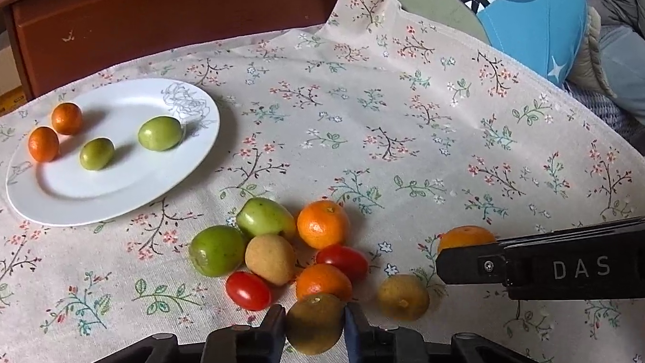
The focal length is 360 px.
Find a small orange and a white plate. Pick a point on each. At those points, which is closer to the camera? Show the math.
Small orange: pixel (321, 277), depth ≈ 18.7 cm
White plate: pixel (58, 192), depth ≈ 23.0 cm
Comparison: 18.7 < 23.0
Closer to the camera: small orange
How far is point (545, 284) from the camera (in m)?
0.099
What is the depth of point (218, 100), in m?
0.336
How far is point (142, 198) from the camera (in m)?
0.228
